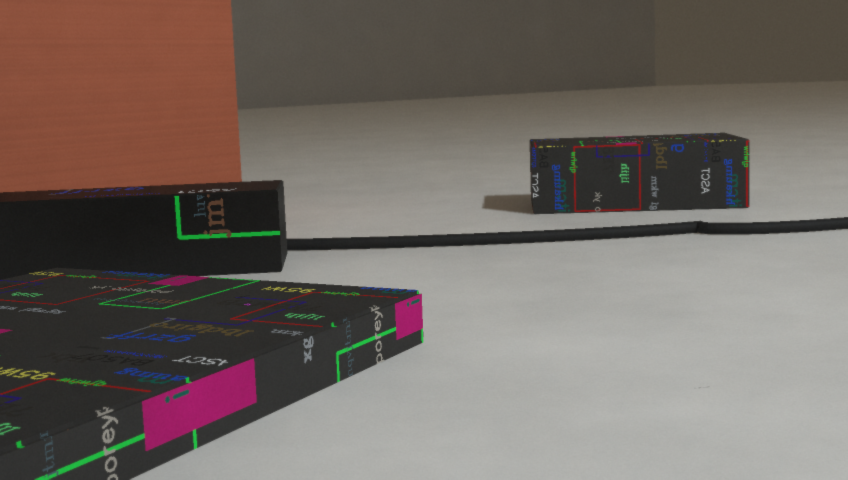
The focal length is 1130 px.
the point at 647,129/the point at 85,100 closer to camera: the point at 85,100
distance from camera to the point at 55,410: 226mm
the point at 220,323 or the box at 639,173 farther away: the box at 639,173
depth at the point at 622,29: 5348mm
